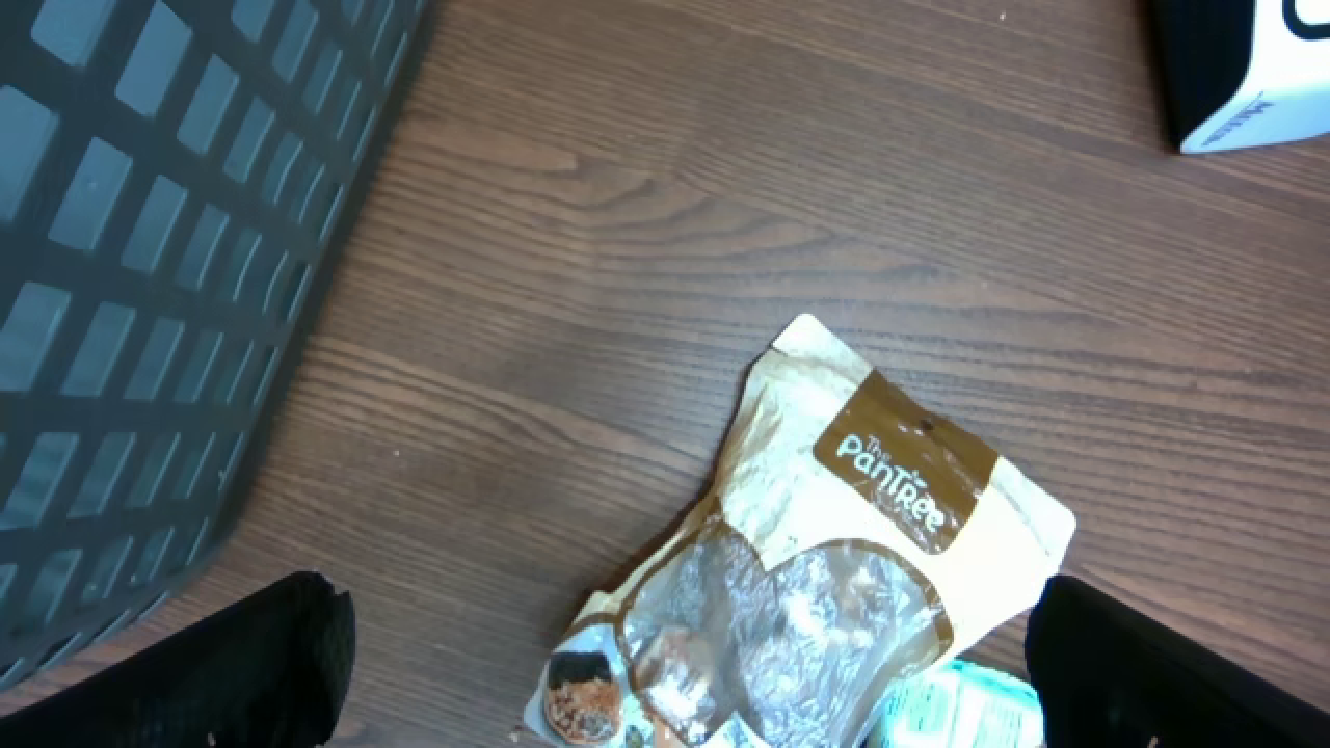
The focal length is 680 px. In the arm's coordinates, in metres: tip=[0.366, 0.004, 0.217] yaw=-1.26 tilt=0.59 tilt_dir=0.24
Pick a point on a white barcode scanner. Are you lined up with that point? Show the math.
White barcode scanner: at (1243, 48)
Spot straight below the gripper: (642, 509)
Offset right in the image ≈ 0.262 m
Offset up in the image ≈ 0.203 m
Image right, in the arm's axes = (cos(yaw), sin(yaw)) = (cos(-1.26), sin(-1.26)) = (0.306, -0.952)
Image up, in the arm's axes = (-sin(yaw), cos(yaw)) = (0.952, 0.306)
Move = offset right × image right + offset up × image up = 0.262 × (0.306, -0.952) + 0.203 × (0.952, 0.306) = (0.273, -0.187) m
Target = tip + move = (0.366, 0.004) + (0.273, -0.187) = (0.639, -0.183) m
Length of the move = √(0.273² + (-0.187)²) = 0.331 m
Lined up (within 0.02 m)? 0.331 ≥ 0.02, so no
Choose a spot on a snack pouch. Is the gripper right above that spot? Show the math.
Snack pouch: at (869, 539)
Spot straight below the gripper: (642, 509)
Offset right in the image ≈ 0.095 m
Offset up in the image ≈ -0.011 m
Image right, in the arm's axes = (cos(yaw), sin(yaw)) = (cos(-1.26), sin(-1.26)) = (0.306, -0.952)
Image up, in the arm's axes = (-sin(yaw), cos(yaw)) = (0.952, 0.306)
Move = offset right × image right + offset up × image up = 0.095 × (0.306, -0.952) + (-0.011) × (0.952, 0.306) = (0.019, -0.094) m
Target = tip + move = (0.366, 0.004) + (0.019, -0.094) = (0.385, -0.090) m
Length of the move = √(0.019² + (-0.094)²) = 0.096 m
Lined up (within 0.02 m)? 0.096 ≥ 0.02, so no
